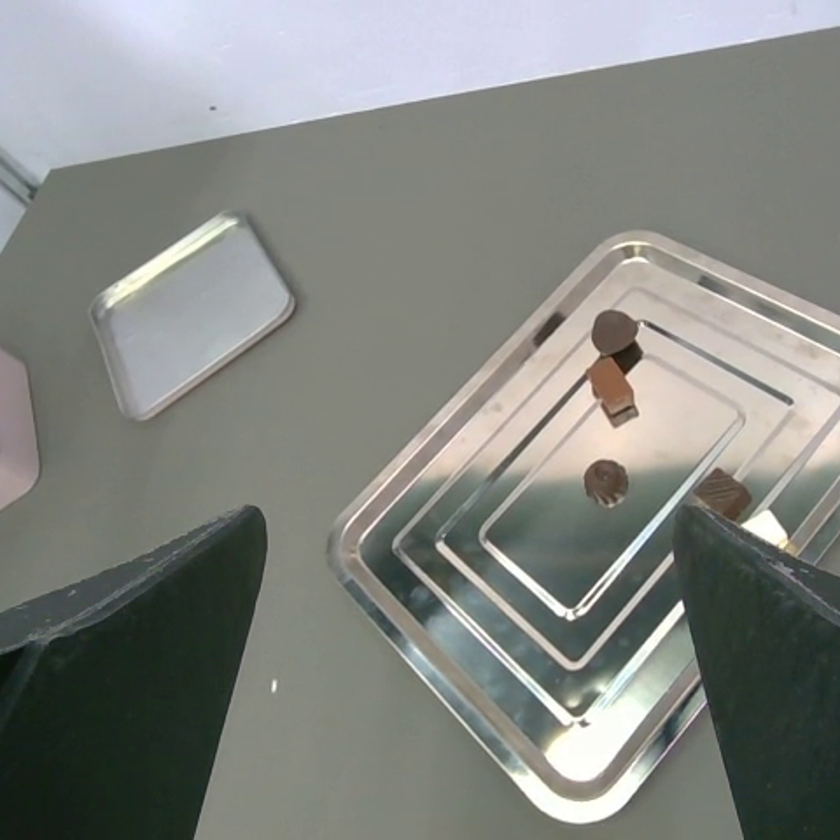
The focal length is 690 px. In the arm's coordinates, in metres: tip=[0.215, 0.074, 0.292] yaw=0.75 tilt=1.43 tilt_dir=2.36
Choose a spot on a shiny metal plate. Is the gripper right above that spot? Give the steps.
Shiny metal plate: pixel (525, 595)
Spot straight below the gripper: (624, 718)
Error right in the picture ~ -0.053 m
Error up in the picture ~ 0.074 m
Picture right, in the arm's axes = (cos(yaw), sin(yaw)) = (cos(0.75), sin(0.75)) = (0.732, 0.682)
Picture up, in the arm's axes = (-sin(yaw), cos(yaw)) = (-0.682, 0.732)
Move = error right * picture right + error up * picture up = -0.053 * (0.732, 0.682) + 0.074 * (-0.682, 0.732) = (-0.089, 0.018) m
Target = tip + move = (0.215, 0.074) + (-0.089, 0.018) = (0.126, 0.092) m
Distance to move = sqrt((-0.089)**2 + 0.018**2) = 0.091 m
Lined up (within 0.02 m)? 0.091 >= 0.02, so no
